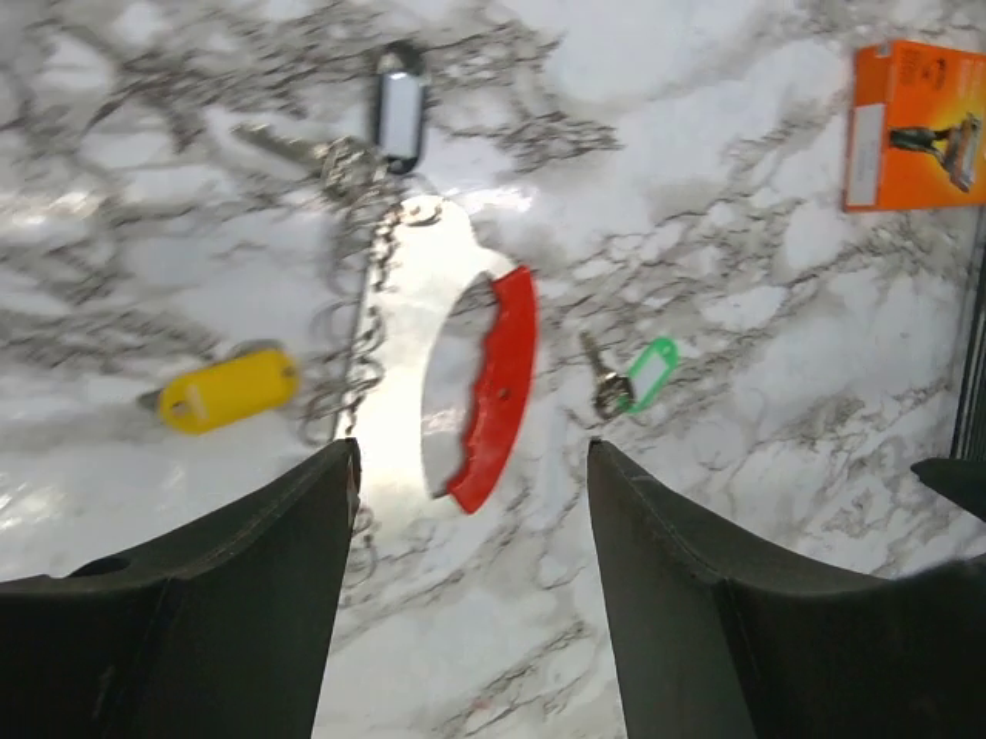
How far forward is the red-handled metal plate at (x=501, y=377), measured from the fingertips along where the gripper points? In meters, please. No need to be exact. 0.10 m.
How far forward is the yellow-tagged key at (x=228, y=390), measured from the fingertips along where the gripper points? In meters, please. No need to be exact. 0.06 m.
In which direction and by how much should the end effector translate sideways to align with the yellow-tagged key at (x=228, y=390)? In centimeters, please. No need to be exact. Left by 9 cm.
